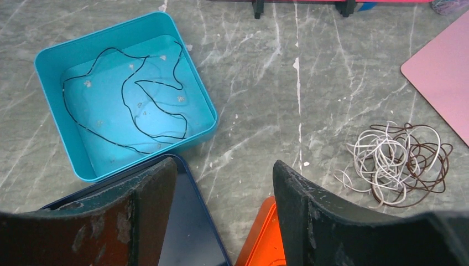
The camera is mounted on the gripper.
[request] Identify which of the teal tray at <100, 59> and the dark blue tray at <192, 245> is closer to the gripper's fingertips.
[reply] the dark blue tray
[request] Which way, left or right, should the teal tray at <100, 59> be dragged across the image to reach the orange tray at <262, 253>?
[reply] right
[request] The orange tray at <262, 253> stays where it is. Does the teal tray at <100, 59> need to move up or down in the image to get there?
[reply] down
